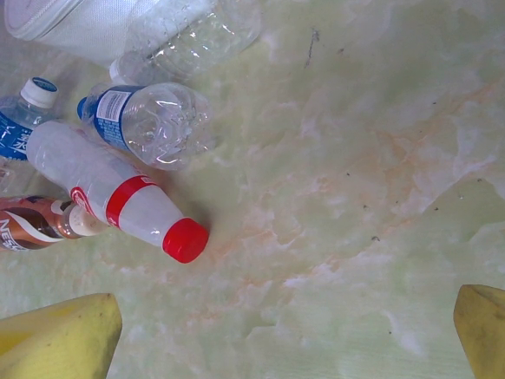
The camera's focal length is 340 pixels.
Query: gripper left or right of the blue-labelled bottle located at [152, 120]?
Result: Right
Query: Could you check whether the gripper is right or left of the red-capped bottle located at [113, 195] in this image?
Result: Right
Query: To land on the red-capped bottle located at [113, 195], should the crumpled bottle located at [191, 22] move up or down on screen?
Result: Down
Query: With the red-capped bottle located at [113, 195] as the goal, is the required motion of the crumpled bottle located at [191, 22] to the left or to the right in the image?
Result: Left
Query: in the photo, does the blue-labelled bottle located at [152, 120] have to go down or up to get to the red-capped bottle located at [113, 195]?
Result: Down
